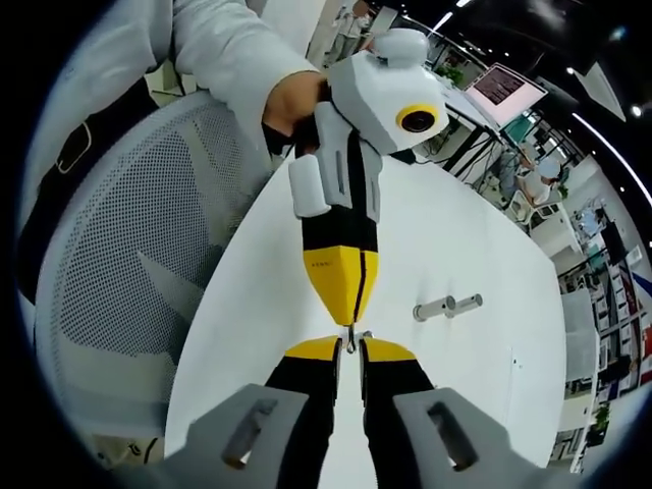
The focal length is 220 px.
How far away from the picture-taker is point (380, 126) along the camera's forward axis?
125 millimetres

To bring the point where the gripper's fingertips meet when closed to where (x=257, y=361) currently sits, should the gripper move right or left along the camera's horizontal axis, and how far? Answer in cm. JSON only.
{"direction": "left", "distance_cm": 9.3}

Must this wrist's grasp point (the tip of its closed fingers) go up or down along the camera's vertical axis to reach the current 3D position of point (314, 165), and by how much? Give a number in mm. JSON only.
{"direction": "up", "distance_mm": 102}

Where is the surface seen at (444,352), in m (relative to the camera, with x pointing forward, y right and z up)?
(0.269, 0.158, -0.164)

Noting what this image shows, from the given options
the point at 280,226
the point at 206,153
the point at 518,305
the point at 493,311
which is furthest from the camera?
the point at 518,305

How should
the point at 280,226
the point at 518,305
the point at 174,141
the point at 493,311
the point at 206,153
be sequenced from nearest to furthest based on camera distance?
the point at 174,141 → the point at 206,153 → the point at 280,226 → the point at 493,311 → the point at 518,305

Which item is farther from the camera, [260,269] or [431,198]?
[431,198]

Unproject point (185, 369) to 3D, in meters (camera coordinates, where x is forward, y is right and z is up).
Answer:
(0.156, -0.167, -0.134)

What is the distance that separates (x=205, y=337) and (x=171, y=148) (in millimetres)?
205

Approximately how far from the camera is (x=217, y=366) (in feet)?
0.569

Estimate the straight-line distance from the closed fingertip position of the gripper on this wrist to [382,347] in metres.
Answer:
0.037

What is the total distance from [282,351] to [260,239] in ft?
0.457

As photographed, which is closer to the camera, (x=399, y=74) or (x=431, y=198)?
(x=399, y=74)

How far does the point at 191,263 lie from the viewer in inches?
8.52

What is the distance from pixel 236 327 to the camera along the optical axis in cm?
20.3

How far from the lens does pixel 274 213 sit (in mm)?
285

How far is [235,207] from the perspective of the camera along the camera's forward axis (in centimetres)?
27.6

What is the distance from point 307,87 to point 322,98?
0.055 ft

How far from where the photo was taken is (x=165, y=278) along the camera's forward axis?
179 mm

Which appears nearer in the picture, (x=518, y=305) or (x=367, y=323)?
(x=367, y=323)

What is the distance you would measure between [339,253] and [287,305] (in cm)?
15.5

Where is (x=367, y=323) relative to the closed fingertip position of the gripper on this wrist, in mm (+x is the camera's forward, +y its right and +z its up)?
(130, 29, -37)

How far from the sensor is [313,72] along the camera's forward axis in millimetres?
120

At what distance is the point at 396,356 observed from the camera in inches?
3.34

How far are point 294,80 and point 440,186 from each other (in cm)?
45.0

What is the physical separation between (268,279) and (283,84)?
0.204 m

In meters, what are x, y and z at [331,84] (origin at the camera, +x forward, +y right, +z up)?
(0.106, -0.006, 0.100)
